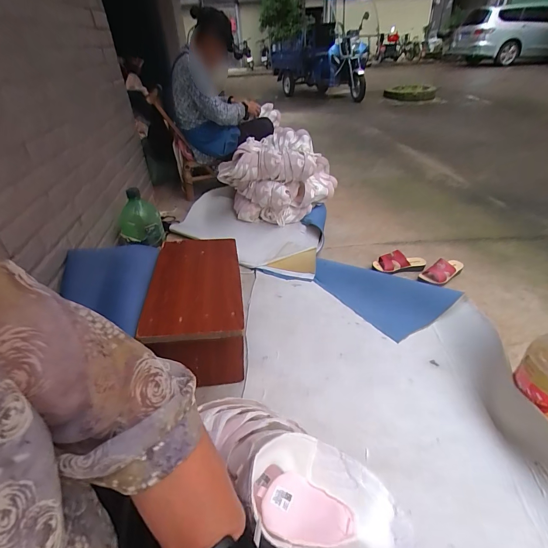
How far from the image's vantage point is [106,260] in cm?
99.2

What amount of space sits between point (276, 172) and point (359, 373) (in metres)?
0.97

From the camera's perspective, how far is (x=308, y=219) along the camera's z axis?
1654mm

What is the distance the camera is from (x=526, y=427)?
0.77 m

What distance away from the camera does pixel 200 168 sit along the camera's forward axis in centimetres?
188.3

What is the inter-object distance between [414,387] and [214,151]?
1.48 m

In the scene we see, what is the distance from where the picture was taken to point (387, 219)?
1.69 meters

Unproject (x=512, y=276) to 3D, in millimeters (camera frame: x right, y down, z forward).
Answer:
(963, 11, 1343)

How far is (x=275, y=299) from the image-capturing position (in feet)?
4.05

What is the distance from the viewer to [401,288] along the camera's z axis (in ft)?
4.00

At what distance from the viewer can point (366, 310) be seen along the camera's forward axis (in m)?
1.21

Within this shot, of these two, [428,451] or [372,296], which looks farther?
[372,296]

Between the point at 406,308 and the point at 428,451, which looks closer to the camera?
the point at 428,451

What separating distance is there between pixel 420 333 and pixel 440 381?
0.18m

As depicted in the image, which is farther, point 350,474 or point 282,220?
point 282,220

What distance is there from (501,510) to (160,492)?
786 mm

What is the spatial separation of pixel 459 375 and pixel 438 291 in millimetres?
330

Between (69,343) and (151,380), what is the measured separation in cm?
7.0

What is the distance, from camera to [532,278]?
1.32 m

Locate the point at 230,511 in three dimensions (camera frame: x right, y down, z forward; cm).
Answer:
(-3.3, 18.0, 25.3)

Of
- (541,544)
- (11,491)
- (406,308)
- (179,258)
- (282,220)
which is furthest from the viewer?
(282,220)

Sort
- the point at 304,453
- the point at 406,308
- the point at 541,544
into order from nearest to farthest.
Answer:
the point at 304,453 → the point at 541,544 → the point at 406,308

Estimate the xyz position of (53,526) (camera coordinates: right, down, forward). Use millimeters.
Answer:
(-120, 137, 181)
